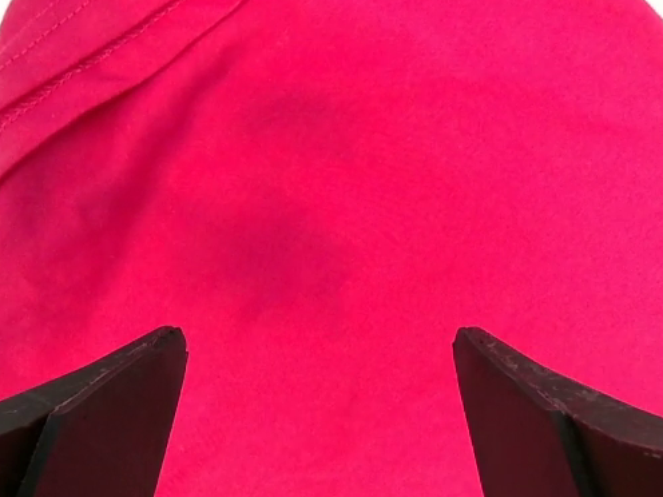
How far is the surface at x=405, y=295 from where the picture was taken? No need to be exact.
around 22 cm
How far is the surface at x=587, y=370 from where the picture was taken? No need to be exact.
around 22 cm
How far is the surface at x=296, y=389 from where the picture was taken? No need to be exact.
around 23 cm
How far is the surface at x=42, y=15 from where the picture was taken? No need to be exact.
around 19 cm
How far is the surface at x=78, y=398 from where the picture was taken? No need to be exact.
around 9 cm
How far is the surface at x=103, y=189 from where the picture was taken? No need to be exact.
around 20 cm
